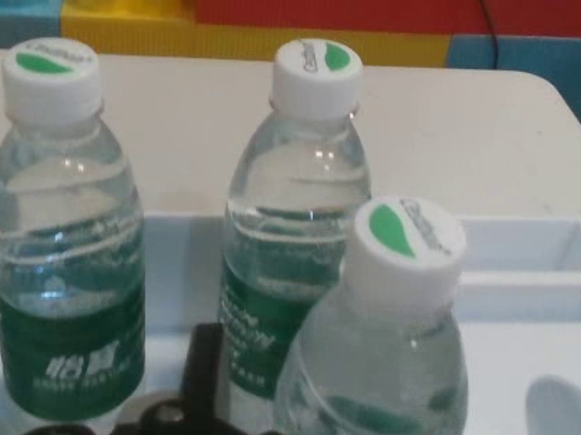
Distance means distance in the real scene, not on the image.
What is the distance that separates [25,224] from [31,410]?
9.5 centimetres

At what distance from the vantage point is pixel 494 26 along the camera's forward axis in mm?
985

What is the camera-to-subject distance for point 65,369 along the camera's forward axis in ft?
1.08

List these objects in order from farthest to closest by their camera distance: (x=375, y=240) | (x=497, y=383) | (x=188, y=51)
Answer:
(x=188, y=51) > (x=497, y=383) > (x=375, y=240)

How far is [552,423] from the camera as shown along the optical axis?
0.35 m

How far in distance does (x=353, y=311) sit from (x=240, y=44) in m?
0.76

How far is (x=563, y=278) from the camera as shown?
0.39 meters

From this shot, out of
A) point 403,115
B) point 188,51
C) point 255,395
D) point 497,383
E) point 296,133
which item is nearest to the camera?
point 296,133

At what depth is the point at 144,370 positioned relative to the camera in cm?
37.8

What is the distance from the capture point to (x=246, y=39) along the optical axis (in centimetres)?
95.2

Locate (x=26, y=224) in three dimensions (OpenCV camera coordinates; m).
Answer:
(-0.093, 0.002, 0.295)

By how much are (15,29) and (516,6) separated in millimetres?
566

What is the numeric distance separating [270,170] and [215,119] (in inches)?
11.83

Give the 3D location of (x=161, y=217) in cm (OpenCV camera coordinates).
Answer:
(-6.1, 0.0, 39.3)

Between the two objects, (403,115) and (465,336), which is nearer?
(465,336)

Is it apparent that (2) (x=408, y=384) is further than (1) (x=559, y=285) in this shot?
No

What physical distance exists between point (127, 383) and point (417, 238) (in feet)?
0.58

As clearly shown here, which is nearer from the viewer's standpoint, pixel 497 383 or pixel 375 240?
pixel 375 240

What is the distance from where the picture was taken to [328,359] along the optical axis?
24.3 cm

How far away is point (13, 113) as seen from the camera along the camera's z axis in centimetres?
28.1

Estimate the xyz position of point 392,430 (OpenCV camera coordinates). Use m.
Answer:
(0.029, 0.060, 0.241)

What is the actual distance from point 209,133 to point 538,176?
235 mm

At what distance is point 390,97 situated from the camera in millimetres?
661
